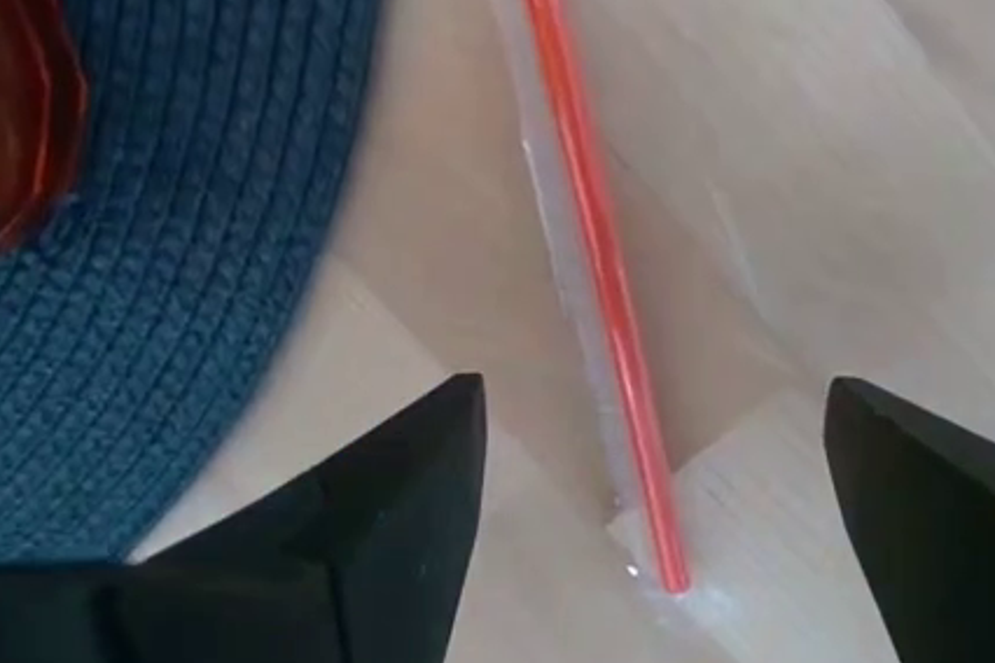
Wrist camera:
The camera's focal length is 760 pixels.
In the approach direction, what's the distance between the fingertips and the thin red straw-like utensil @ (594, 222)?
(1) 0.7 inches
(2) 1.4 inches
(2)
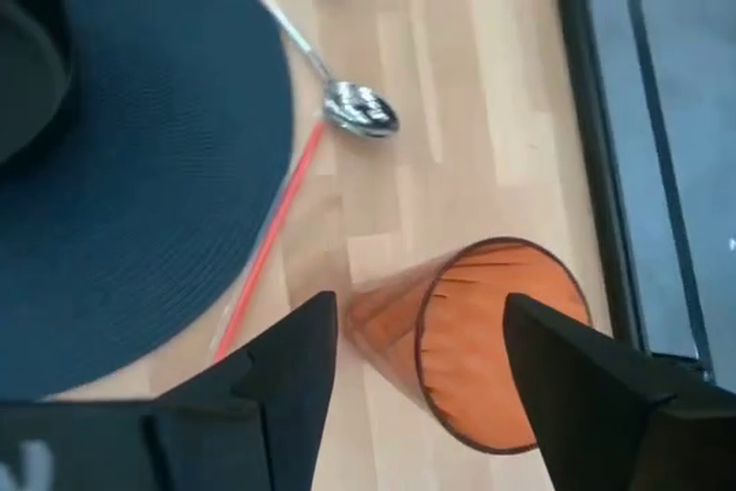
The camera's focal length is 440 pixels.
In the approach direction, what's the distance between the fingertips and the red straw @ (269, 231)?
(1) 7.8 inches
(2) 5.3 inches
(1)
